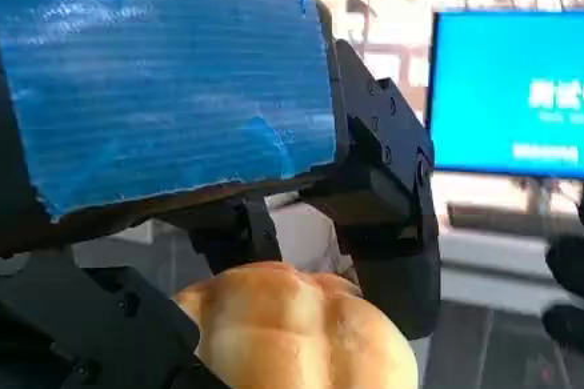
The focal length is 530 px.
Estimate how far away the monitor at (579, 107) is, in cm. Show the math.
Real span ≈ 36.4 cm
Endpoints: (578, 177), (581, 11)
Span in pixels = √((581 - 578)² + (177 - 11)²) = 166 px
Depth = focal length × real span / span in pixels = 530 × 36.4 / 166 = 116.2 cm
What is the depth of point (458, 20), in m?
1.199
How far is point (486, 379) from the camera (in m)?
1.326
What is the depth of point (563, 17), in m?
1.150
